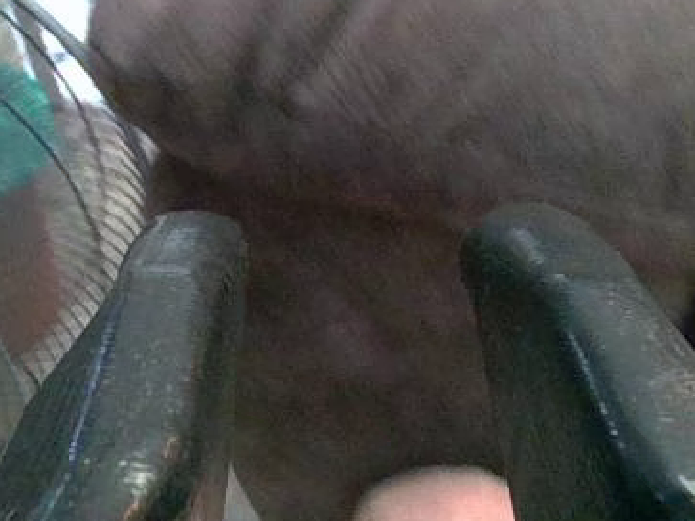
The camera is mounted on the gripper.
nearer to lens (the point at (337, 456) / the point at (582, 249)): point at (582, 249)
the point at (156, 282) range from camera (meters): 0.072
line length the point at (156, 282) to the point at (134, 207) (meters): 0.326
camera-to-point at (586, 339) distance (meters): 0.070
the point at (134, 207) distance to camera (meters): 0.384
